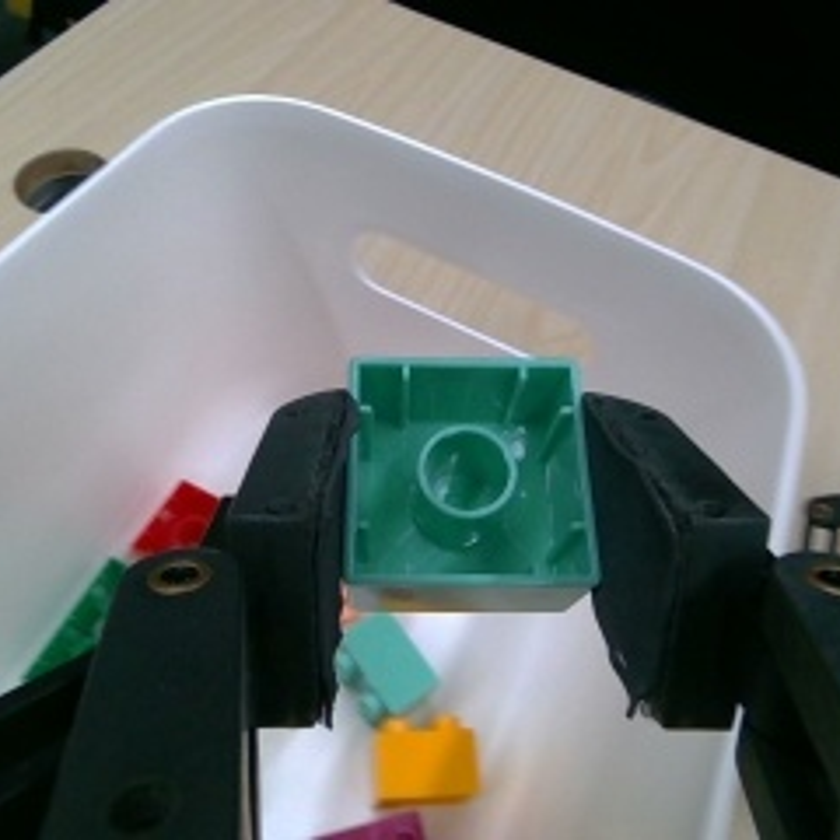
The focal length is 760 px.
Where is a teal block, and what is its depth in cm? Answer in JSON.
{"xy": [383, 673], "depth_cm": 24.4}
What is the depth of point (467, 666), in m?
0.280
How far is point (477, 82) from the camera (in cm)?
47.2
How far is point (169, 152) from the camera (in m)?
0.209
